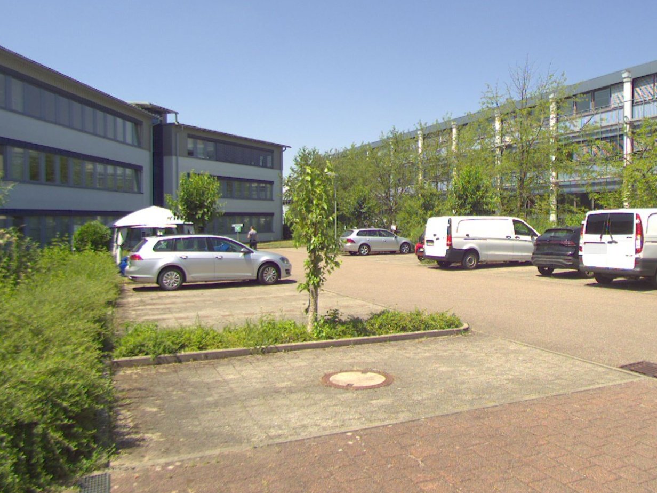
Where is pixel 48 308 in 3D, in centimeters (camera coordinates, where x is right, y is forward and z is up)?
(-248, 509, -53)

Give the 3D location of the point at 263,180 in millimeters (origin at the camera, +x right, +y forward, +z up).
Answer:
(-6477, 54928, 6536)

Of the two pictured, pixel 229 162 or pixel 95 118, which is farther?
pixel 229 162

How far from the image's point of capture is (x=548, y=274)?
1530cm

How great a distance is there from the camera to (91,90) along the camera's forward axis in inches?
1314

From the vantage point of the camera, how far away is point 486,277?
15.2 metres

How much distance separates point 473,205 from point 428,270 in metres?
4.78

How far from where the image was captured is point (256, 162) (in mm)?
54024

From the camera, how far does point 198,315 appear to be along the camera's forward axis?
9937 millimetres

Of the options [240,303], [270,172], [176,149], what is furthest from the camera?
[270,172]

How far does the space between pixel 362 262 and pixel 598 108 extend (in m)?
20.2

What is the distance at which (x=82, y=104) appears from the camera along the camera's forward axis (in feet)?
108

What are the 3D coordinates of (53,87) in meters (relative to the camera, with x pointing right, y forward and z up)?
(-14.58, 29.89, 8.24)

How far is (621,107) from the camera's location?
29.9m

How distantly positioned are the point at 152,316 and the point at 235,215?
139 ft

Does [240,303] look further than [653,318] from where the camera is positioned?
Yes

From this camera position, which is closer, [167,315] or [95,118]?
[167,315]

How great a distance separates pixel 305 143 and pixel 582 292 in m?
37.7

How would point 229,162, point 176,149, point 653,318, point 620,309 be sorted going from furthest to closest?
1. point 229,162
2. point 176,149
3. point 620,309
4. point 653,318

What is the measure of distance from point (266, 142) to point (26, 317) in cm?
5156

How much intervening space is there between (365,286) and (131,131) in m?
30.4

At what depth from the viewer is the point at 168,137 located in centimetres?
4447

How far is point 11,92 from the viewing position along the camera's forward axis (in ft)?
91.8
